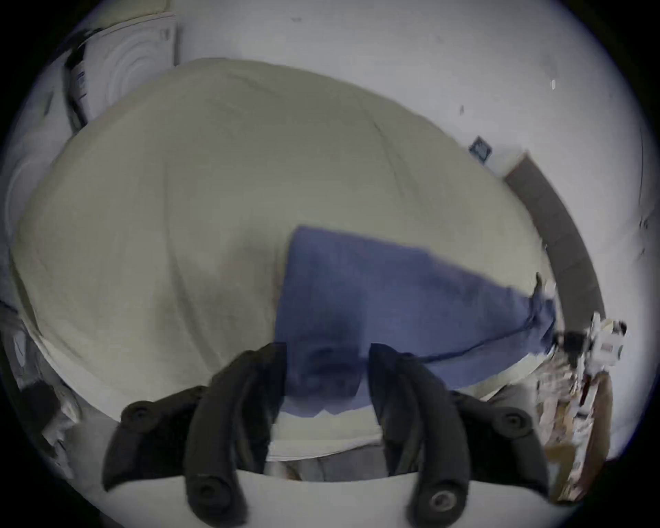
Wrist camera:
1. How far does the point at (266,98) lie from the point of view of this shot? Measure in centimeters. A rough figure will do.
Close to 29 centimeters.
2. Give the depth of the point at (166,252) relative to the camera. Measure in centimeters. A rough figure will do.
Approximately 14 centimeters.
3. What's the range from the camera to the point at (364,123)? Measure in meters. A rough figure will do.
It's roughly 0.36 meters from the lens.
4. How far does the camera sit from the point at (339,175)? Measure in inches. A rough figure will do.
It's about 10 inches away.
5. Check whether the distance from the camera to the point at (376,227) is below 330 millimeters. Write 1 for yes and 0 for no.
1
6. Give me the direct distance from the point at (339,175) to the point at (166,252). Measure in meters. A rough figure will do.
About 0.22 meters apart.
